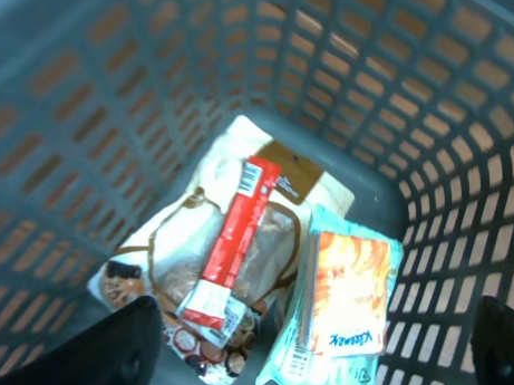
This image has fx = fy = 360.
Question: If a tape measure were stretched from the red wrapper to the green packet at <296, 368>, which way would it unroll in the image, right or left?
Answer: right

Question: Sorting the red wrapper and the green packet at <296, 368> by pixel x in descending order, which comes first, the red wrapper or the green packet at <296, 368>?
Answer: the green packet

Question: What sign is the basket at <469, 96>'s horizontal offset from centre if leftward counts as positive, negative or positive?
Answer: negative

